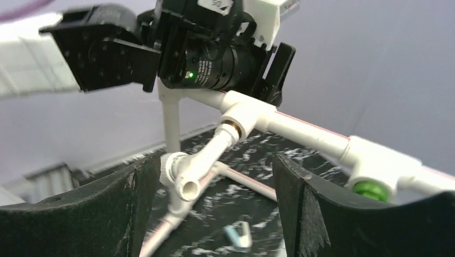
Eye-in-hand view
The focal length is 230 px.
Does nudging the white faucet located at [187, 179] on its left side, as the camera sees it, move it farther or closer, relative to the green stub located at [368, 189]?
Closer
An instruction says 'move ___ from the green stub located at [368, 189] to reach the white faucet located at [187, 179]' in the camera's view. Which word would make it wrong, right or left?
Right
